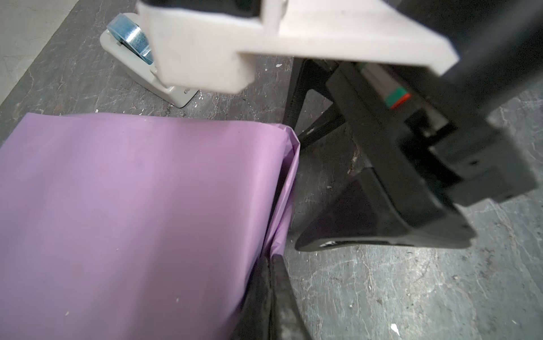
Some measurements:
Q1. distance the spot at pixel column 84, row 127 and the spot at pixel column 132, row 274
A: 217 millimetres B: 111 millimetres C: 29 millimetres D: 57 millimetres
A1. B

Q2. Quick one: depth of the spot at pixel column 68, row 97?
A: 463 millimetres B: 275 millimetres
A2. B

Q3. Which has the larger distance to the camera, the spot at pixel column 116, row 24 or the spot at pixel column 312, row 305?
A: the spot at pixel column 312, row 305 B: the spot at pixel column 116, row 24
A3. B

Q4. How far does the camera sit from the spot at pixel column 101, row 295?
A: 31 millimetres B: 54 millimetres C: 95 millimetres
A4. C

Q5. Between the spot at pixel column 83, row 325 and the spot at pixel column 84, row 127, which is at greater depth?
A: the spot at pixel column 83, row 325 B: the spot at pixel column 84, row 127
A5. B

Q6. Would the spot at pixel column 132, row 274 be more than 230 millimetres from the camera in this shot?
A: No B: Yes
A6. A

